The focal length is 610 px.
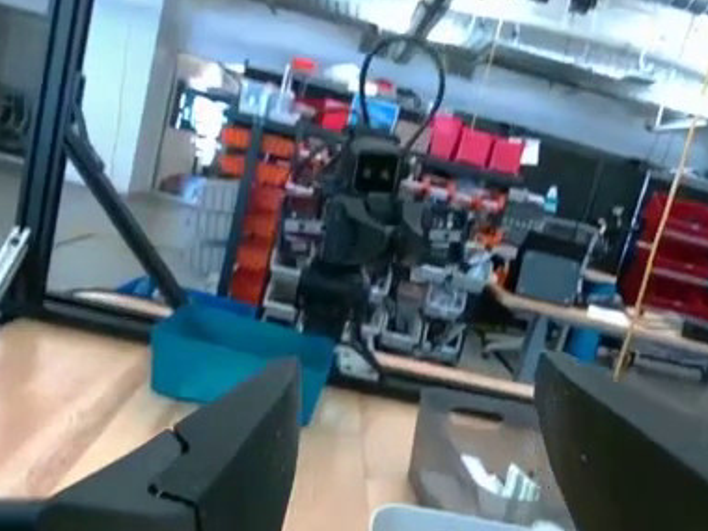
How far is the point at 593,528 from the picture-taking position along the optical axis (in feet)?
0.275

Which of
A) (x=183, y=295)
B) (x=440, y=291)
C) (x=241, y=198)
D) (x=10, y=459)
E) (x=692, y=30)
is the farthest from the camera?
(x=692, y=30)

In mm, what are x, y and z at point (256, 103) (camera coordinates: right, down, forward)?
(-446, -738, 2764)

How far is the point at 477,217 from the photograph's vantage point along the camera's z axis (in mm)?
2298

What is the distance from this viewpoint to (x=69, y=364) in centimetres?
63.3

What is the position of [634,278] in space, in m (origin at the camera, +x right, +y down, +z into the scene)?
(1.930, 0.091, 4.129)

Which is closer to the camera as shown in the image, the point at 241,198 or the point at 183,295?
the point at 183,295

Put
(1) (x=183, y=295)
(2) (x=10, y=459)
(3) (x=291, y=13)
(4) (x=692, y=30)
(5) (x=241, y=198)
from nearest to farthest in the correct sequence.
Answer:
(2) (x=10, y=459) < (1) (x=183, y=295) < (5) (x=241, y=198) < (4) (x=692, y=30) < (3) (x=291, y=13)

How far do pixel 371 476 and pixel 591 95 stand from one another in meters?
4.484

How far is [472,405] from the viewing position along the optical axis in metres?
0.599

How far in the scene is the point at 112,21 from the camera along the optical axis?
4.471 meters

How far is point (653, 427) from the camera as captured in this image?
2.88 inches

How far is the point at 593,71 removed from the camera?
14.268ft

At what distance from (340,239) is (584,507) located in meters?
0.468

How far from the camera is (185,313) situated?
68.5cm

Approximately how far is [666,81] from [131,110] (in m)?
3.950

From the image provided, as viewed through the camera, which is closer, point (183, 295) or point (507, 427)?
point (507, 427)

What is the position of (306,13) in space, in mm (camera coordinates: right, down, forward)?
(-365, -1923, 4632)

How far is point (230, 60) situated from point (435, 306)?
3.160 meters

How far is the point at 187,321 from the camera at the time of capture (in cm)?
68.6

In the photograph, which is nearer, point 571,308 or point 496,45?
point 571,308

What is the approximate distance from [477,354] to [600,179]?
61.80 inches
